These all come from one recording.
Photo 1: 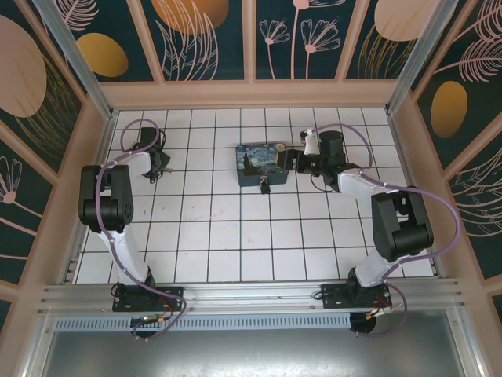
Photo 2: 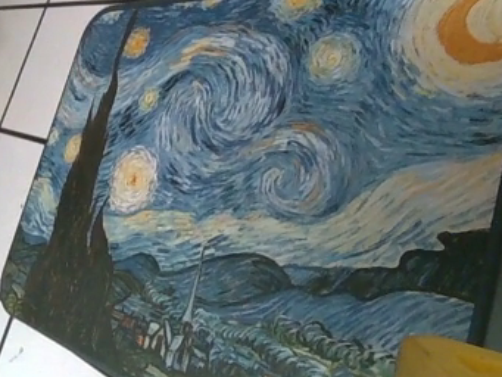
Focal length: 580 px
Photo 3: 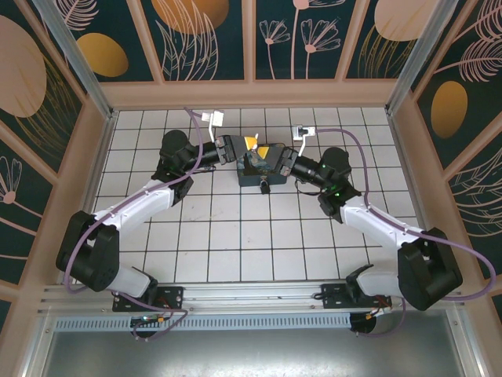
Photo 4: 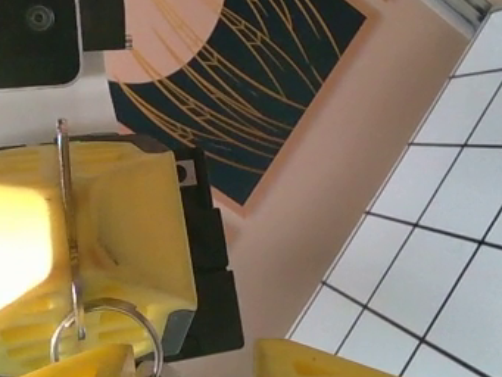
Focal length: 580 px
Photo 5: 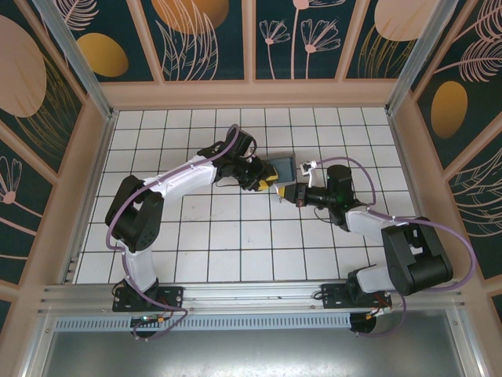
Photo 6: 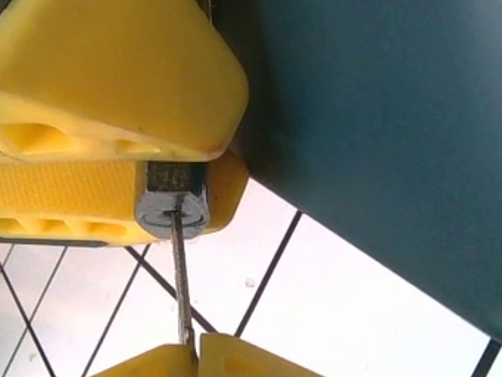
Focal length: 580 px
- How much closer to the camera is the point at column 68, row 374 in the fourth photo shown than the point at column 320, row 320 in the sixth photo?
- 159 millimeters
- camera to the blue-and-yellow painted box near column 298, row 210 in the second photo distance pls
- ~152 millimeters
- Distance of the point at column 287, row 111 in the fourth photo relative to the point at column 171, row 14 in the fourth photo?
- ~197 millimeters
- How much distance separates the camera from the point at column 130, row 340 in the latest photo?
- ~322 millimeters
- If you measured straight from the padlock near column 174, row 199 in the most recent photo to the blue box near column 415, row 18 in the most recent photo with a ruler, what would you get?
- ~48 millimeters
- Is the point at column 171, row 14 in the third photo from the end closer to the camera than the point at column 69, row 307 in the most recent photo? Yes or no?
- no
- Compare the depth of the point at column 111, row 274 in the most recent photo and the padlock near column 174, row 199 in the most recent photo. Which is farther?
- the point at column 111, row 274 in the most recent photo
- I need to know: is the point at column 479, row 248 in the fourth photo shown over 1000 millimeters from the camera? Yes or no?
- no
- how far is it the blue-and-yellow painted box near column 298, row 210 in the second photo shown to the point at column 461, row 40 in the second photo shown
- ~56 millimeters
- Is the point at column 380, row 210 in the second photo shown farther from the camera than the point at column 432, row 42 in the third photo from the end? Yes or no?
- no
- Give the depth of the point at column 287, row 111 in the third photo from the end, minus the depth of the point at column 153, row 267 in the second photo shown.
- 600 millimeters
